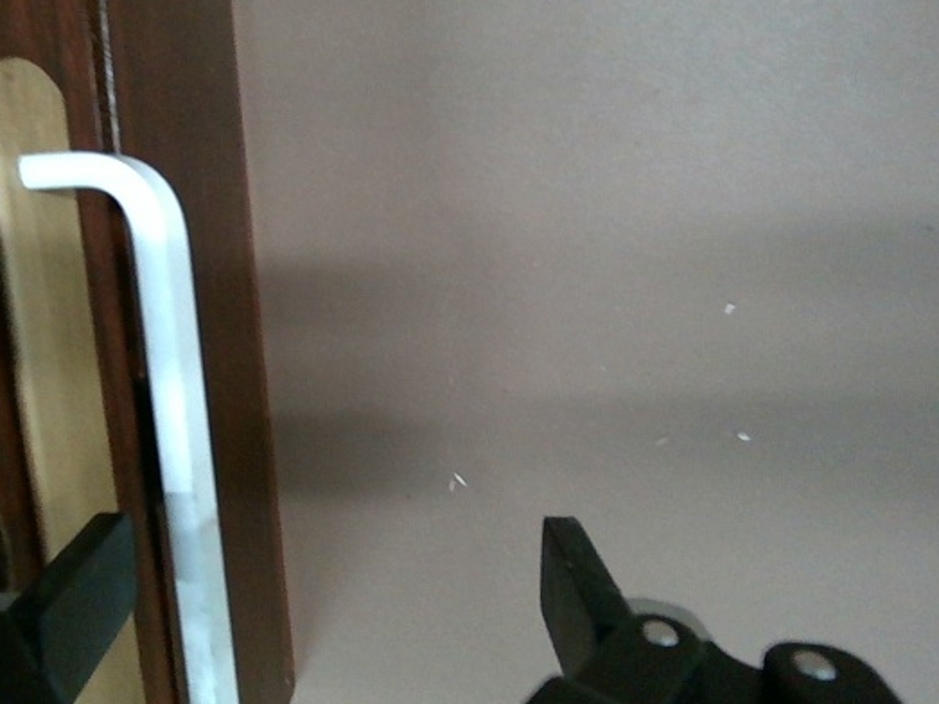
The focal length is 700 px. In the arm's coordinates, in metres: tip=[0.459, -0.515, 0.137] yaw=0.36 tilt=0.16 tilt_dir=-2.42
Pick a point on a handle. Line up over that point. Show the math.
Handle: at (149, 205)
Spot straight below the gripper: (407, 386)
Offset right in the image ≈ -0.035 m
Offset up in the image ≈ 0.084 m
Image right, in the arm's axes = (cos(yaw), sin(yaw)) = (cos(0.36), sin(0.36)) = (0.936, 0.352)
Image up, in the arm's axes = (-sin(yaw), cos(yaw)) = (-0.352, 0.936)
Move = offset right · image right + offset up · image up = -0.035 · (0.936, 0.352) + 0.084 · (-0.352, 0.936) = (-0.062, 0.066) m
Goal = tip + move = (0.459, -0.515) + (-0.062, 0.066) = (0.397, -0.449) m
Distance to move = √((-0.062)² + 0.066²) = 0.091 m
Lined up before the move (within 0.02 m)? 0.091 ≥ 0.02, so no
